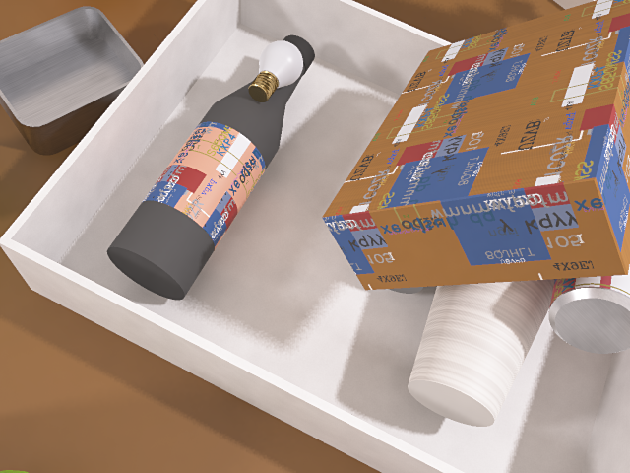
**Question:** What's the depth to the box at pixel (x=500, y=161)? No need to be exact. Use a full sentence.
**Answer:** The box at pixel (x=500, y=161) appears at a camera distance of 33 cm.

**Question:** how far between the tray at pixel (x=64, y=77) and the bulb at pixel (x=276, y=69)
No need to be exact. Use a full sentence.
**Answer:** As the crow flies, the tray at pixel (x=64, y=77) to the bulb at pixel (x=276, y=69) is 19 cm.

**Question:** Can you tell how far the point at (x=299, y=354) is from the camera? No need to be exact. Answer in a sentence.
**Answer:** The camera's distance to the point at (x=299, y=354) comes out to 46 cm.

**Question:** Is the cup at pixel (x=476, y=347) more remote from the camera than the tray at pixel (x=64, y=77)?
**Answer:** Nope

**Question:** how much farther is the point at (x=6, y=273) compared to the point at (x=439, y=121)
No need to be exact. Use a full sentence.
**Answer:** The point at (x=6, y=273) is more remote from the camera than the point at (x=439, y=121) by 7 cm.

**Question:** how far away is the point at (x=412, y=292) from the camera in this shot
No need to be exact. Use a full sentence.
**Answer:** The camera sees the point at (x=412, y=292) at a depth of 48 cm.

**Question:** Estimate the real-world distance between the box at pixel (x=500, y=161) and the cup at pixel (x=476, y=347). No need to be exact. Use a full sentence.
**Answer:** The cup at pixel (x=476, y=347) lies at a distance from the box at pixel (x=500, y=161) of about 13 cm.

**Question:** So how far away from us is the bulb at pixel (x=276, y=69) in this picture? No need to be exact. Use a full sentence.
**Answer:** The distance from the camera to the bulb at pixel (x=276, y=69) is 48 cm.

